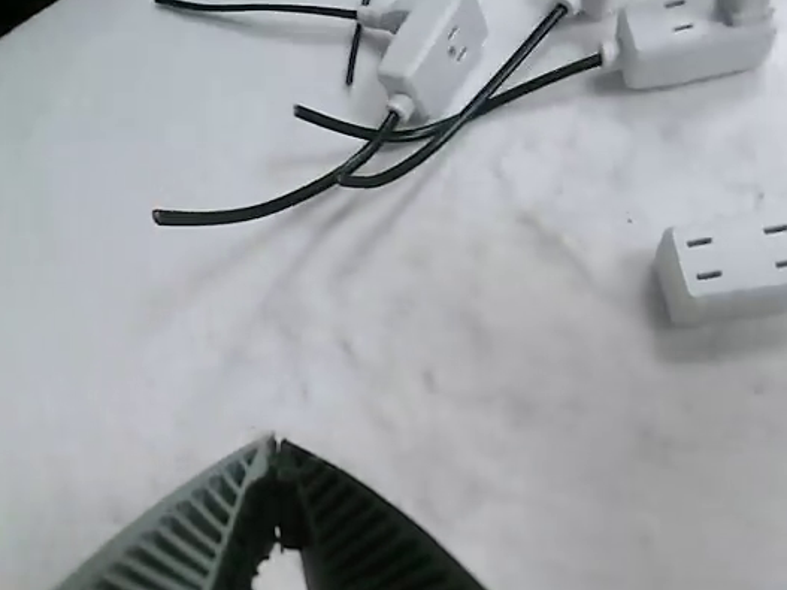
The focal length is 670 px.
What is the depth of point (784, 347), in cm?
20.8
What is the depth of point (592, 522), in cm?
20.8
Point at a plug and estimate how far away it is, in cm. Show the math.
Position in the image: (723, 269)
Edges: (721, 222), (735, 316)
Apparent size = sqrt((735 - 721)^2 + (316 - 222)^2) = 95 px
Physical size: about 3.1 cm
Distance from the camera = focal length * physical size / apparent size = 670 * 3.1 / 95 = 21.9 cm
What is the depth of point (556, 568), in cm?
20.7
